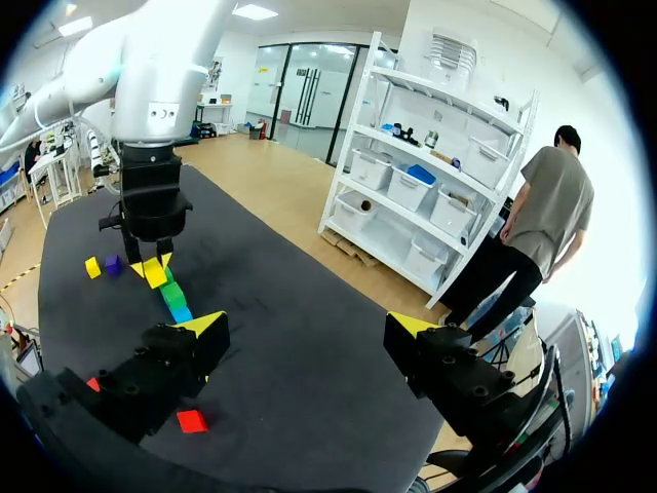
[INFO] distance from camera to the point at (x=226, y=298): 0.37 meters
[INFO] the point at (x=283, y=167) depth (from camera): 2.95 meters
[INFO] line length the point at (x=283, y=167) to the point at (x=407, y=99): 1.96 meters
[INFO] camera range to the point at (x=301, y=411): 0.24 meters
